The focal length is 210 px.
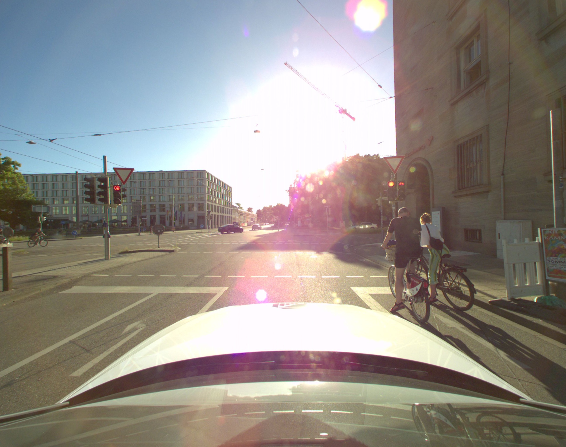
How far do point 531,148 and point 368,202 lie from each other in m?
37.8

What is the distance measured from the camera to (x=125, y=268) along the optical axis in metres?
7.50

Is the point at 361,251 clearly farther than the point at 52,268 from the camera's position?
Yes

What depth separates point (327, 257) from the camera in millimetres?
9634

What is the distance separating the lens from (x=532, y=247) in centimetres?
371

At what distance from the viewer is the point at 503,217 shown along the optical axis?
24.0 feet

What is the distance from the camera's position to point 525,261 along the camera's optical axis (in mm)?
3709

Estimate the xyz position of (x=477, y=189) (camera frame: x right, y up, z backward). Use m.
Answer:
(7.39, 1.26, -8.20)

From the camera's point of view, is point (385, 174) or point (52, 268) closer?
point (52, 268)

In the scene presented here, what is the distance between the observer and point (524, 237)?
370 centimetres

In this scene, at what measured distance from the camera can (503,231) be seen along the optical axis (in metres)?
7.04

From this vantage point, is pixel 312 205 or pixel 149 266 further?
pixel 312 205

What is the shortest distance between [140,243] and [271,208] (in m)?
59.1

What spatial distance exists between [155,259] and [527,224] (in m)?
13.6

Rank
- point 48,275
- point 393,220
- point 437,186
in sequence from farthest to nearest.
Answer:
1. point 437,186
2. point 48,275
3. point 393,220

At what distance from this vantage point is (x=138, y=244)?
17090mm

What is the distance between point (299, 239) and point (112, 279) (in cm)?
1518

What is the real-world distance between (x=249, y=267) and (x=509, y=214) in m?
9.04

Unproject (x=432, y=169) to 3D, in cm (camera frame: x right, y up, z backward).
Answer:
(752, 270, -1091)

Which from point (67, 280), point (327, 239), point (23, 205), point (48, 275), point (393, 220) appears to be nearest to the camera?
point (393, 220)

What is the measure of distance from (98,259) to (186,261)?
164 inches

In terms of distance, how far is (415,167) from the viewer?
1284 centimetres

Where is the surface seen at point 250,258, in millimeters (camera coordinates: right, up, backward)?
(-1612, -1614, -9463)
